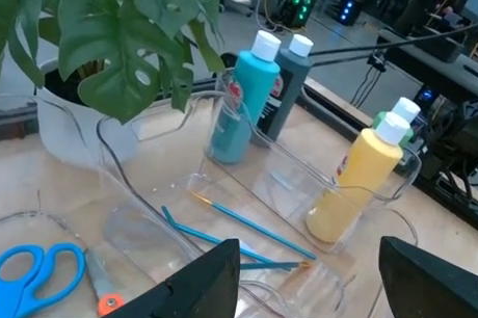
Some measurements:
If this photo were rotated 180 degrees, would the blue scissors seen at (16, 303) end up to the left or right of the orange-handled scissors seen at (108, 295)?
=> right
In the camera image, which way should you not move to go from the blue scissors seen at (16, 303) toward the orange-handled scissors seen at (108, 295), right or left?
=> left
